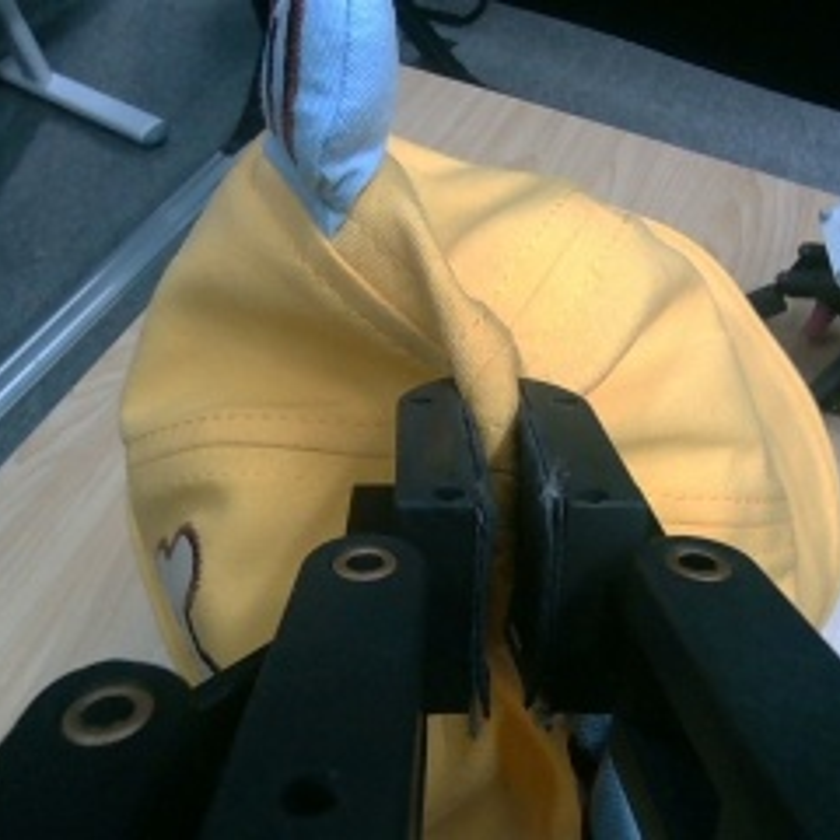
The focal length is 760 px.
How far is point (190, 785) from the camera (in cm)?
5.8
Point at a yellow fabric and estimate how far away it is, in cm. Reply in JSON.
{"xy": [512, 271], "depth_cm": 14.2}
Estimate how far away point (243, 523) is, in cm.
12.8
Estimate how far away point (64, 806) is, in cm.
5.0
